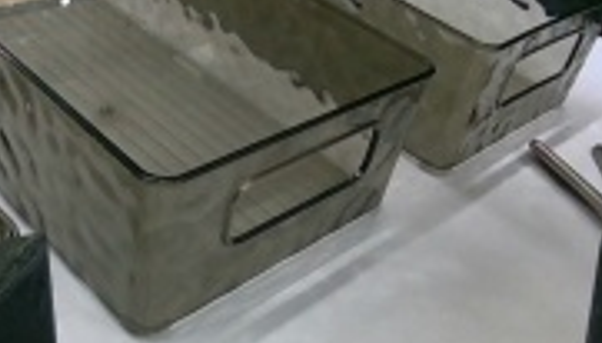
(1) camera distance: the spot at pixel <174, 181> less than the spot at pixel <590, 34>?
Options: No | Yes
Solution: Yes
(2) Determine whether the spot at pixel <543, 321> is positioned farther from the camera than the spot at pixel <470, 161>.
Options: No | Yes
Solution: No
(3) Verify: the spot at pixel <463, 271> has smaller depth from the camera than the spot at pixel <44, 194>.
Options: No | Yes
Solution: No
